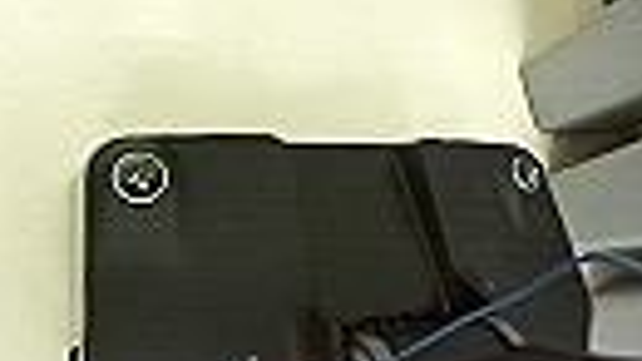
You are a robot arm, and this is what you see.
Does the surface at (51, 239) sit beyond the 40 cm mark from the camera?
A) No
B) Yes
B
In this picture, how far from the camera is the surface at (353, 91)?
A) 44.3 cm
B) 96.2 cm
B
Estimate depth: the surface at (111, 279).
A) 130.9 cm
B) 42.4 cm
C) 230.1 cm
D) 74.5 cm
B
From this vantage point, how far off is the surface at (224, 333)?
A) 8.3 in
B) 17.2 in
B
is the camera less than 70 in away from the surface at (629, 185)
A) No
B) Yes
B
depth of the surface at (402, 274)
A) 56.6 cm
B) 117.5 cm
A
